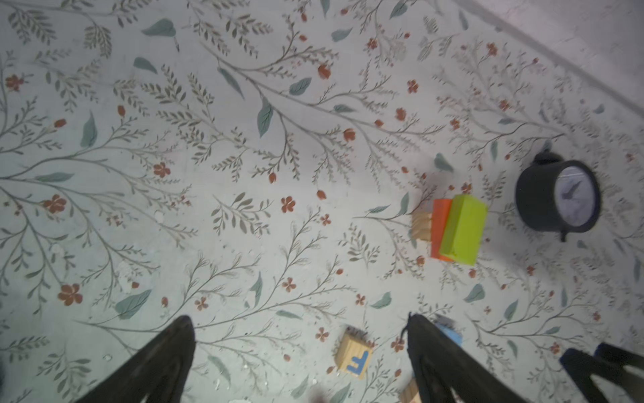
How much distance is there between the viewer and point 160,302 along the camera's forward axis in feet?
0.707

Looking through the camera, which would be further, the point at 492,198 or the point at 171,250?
the point at 492,198

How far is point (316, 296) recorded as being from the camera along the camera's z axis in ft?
0.811

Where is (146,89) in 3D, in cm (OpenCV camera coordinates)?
(-15.6, -10.1, 22.5)

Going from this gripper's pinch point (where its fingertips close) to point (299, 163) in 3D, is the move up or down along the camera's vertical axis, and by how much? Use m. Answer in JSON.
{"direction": "up", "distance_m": 0.088}

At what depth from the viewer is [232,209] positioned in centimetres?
23.4

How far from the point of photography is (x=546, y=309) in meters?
0.313

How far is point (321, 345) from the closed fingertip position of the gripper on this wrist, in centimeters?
18.0

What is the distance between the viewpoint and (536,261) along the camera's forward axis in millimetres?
314

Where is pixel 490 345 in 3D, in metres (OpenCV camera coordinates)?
(0.239, 0.175, 0.290)

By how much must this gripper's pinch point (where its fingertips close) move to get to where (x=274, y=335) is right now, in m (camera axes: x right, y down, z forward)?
(-0.029, 0.081, 0.141)

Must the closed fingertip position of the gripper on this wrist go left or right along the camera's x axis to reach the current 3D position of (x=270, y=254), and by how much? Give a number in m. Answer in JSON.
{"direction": "left", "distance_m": 0.035}

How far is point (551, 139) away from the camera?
334 millimetres

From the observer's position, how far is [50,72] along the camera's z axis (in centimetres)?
20.9

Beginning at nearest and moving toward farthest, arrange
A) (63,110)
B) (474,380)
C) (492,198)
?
(474,380), (63,110), (492,198)

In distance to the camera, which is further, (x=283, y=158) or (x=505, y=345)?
(x=505, y=345)

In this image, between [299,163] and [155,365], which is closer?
[155,365]

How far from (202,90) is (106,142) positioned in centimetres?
10.0

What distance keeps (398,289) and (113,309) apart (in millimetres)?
292

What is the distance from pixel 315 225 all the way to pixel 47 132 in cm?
26.3

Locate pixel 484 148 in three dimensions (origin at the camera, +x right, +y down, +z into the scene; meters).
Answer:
(0.246, -0.064, 0.308)

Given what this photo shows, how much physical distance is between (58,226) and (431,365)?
11.52 inches

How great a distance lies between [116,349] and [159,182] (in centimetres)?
14.7

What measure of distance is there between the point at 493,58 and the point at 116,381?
47.4cm

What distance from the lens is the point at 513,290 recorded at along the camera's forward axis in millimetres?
303

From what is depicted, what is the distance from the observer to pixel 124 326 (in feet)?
0.683

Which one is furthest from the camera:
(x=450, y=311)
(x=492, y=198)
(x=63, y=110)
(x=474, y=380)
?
(x=492, y=198)
